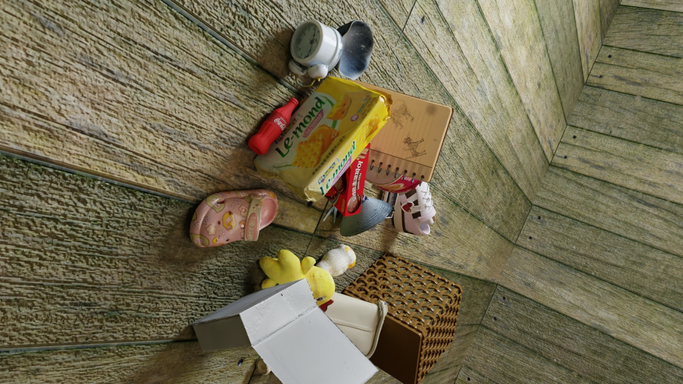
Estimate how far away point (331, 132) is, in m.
0.82
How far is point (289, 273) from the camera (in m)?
0.99
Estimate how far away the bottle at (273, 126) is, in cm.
85.9
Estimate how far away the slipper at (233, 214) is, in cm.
85.0
